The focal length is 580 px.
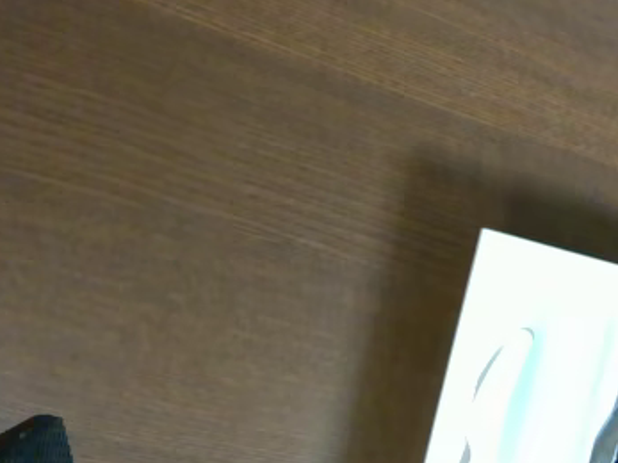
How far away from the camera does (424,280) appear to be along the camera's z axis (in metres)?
0.346

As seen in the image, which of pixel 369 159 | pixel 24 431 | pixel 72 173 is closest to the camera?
pixel 24 431

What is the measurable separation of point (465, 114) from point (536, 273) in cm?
10.8

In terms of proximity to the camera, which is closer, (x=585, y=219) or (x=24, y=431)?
(x=24, y=431)

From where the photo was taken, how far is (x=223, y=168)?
33.0 centimetres

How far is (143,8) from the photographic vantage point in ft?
1.063

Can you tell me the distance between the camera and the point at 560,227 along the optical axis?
14.09 inches

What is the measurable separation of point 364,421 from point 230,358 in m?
0.088

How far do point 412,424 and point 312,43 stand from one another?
234mm

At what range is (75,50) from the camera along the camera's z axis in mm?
320

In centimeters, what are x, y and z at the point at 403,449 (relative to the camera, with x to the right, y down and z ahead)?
(5.8, 13.2, 34.5)

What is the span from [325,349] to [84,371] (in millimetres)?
132

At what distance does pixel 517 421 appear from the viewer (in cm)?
34.8

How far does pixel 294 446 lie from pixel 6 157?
8.80 inches

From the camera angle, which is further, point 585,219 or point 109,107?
point 585,219

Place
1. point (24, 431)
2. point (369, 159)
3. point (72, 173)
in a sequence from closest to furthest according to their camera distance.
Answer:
point (24, 431) < point (72, 173) < point (369, 159)

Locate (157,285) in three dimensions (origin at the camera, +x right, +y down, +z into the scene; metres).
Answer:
(-0.083, 0.030, 0.326)

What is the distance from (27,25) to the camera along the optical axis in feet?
1.038

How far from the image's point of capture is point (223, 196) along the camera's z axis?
1.083ft

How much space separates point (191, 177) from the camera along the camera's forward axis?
328mm

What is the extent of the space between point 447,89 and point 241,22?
0.128 m

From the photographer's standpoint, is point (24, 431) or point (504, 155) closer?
point (24, 431)

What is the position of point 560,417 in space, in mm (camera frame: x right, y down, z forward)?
(159, 118, 352)
